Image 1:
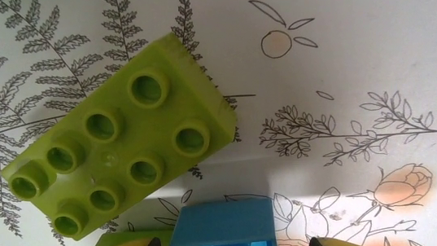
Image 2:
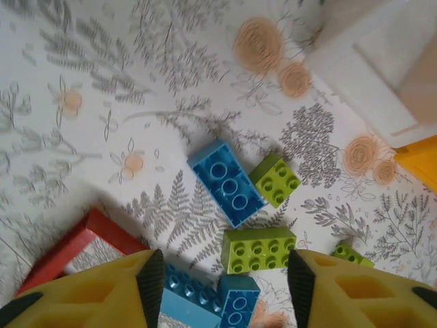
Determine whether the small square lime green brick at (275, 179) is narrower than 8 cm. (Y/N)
Y
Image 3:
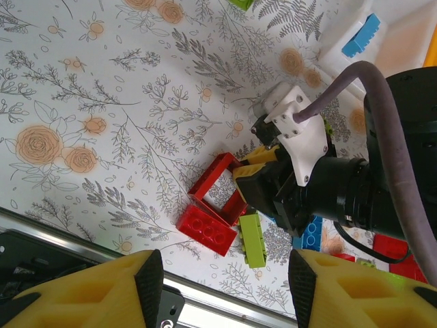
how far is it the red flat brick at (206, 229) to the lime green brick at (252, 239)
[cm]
I'd say 5.5 cm.
